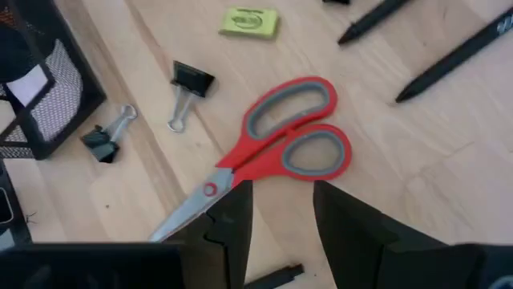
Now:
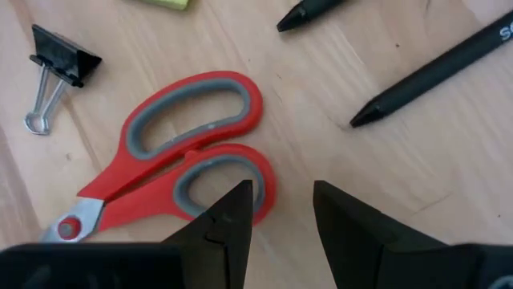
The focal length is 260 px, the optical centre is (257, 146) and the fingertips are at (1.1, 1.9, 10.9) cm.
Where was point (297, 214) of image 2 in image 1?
[366, 168]
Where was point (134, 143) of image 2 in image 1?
[250, 129]
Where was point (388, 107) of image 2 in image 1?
[421, 87]
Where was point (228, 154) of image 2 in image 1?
[319, 130]
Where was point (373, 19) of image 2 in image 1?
[406, 28]
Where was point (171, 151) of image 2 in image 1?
[276, 132]
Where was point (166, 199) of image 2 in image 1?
[276, 164]
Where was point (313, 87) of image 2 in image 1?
[366, 79]
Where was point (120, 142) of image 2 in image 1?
[242, 129]
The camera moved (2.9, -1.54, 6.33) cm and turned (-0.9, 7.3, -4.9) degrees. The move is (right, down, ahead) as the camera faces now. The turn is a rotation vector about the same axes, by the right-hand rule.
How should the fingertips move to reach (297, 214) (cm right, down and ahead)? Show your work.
Same point in image 1: (366, 168)
Lens distortion: small
Without the rotation = (366, 168) rotated by (0.9, -7.3, 4.9) degrees = (327, 170)
Disparity in y = 170 - 214 = -44 px
Pixels from centre = 170 - 146 = 24 px
Depth = (focal length * move down - pixels from centre * move ahead) / disparity = (260 * (-1.54) - 24 * 6.33) / (-44) = (-400.4 - 151.92) / (-44) = -552.32 / (-44) = 12.6 cm
Right of the camera = (x - centre x) * depth / focal length = (297 - 257) * 12.6 / 260 = 1.9 cm
Down from the camera = (y - centre y) * depth / focal length = (214 - 146) * 12.6 / 260 = 3.3 cm
From the fingertips = (right, down, depth) - fingertips = (1.9, 3.3, 12.6) - (1.1, 1.9, 10.9) = (0.8, 1.4, 1.7) cm
Between the fingers? no
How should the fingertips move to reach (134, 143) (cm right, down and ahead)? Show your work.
Same point in image 1: (250, 129)
Lens distortion: small
Without the rotation = (250, 129) rotated by (0.9, -7.3, 4.9) degrees = (218, 123)
Disparity in x = 218 - 134 = 84 px
Pixels from centre = 218 - 257 = -39 px
Depth = (focal length * move right - pixels from centre * move ahead) / disparity = (260 * 2.9 - (-39) * 6.33) / 84 = (754 - (-246.87)) / 84 = 1000.87 / 84 = 11.9 cm
Right of the camera = (x - centre x) * depth / focal length = (134 - 257) * 11.9 / 260 = -5.6 cm
Down from the camera = (y - centre y) * depth / focal length = (143 - 146) * 11.9 / 260 = -0.1 cm
From the fingertips = (right, down, depth) - fingertips = (-5.6, -0.1, 11.9) - (1.1, 1.9, 10.9) = (-6.7, -2.0, 1.0) cm
Between the fingers? no
